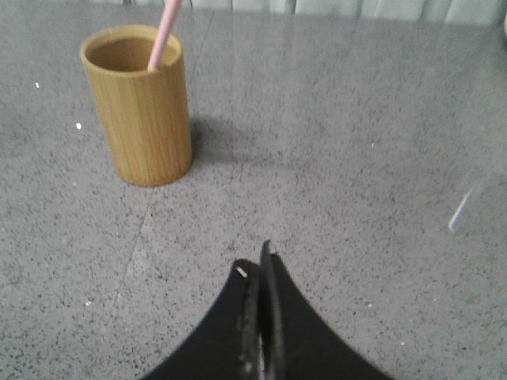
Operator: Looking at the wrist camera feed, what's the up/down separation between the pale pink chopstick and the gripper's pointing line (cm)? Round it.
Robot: 7 cm up
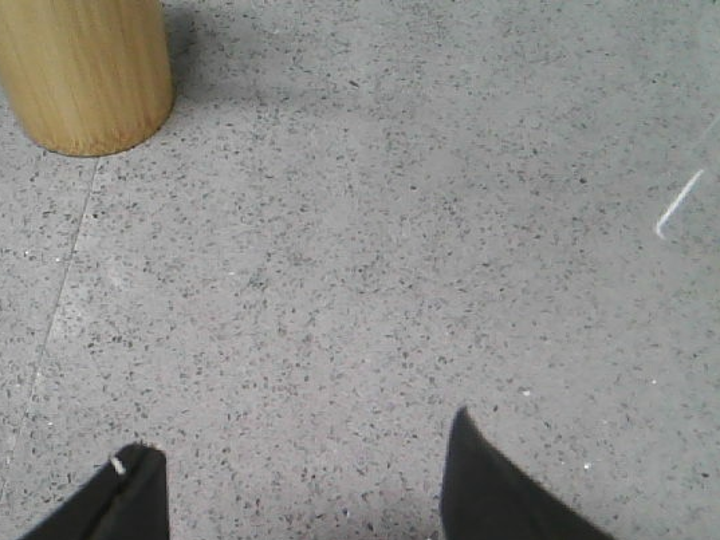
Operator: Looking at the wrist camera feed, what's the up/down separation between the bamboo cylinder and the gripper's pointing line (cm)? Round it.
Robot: 7 cm up
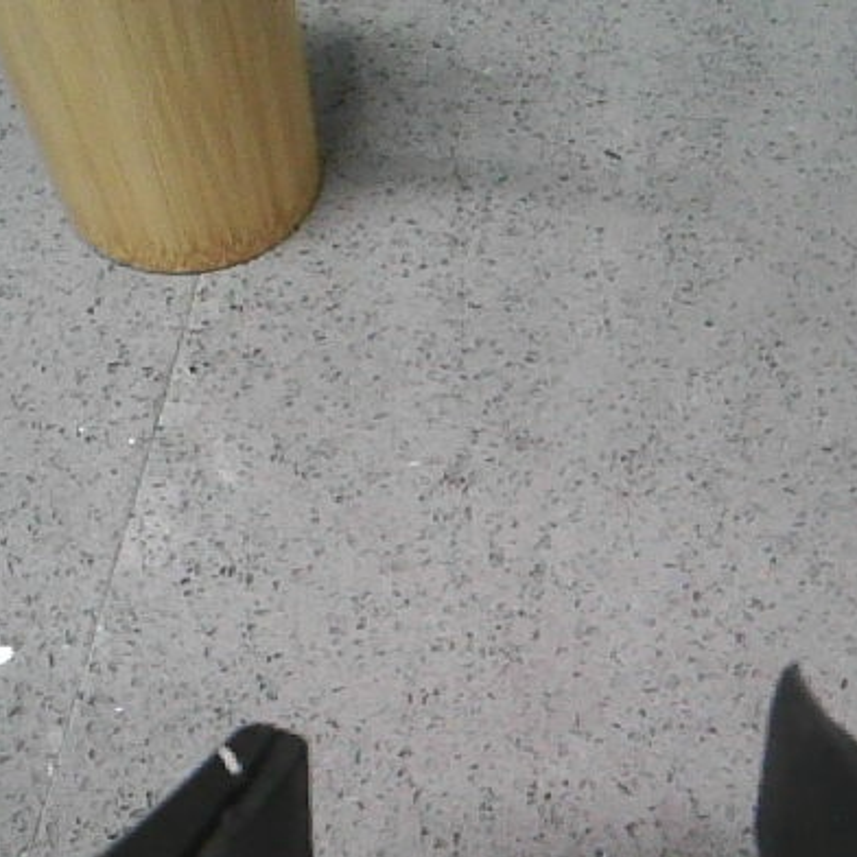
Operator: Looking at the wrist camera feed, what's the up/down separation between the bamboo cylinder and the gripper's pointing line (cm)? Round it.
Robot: 7 cm up
